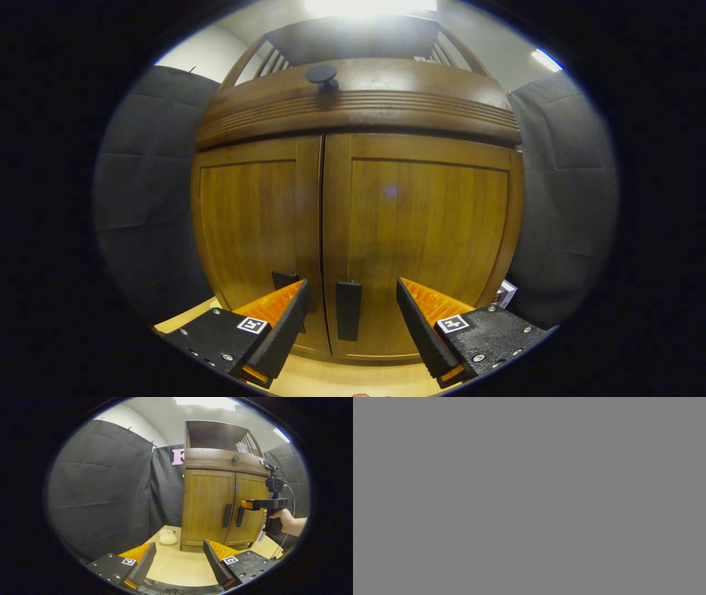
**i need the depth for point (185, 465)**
0.442 m

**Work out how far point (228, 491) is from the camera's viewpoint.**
0.402 m

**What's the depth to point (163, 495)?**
1.322 m

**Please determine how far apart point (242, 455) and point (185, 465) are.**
0.361 m

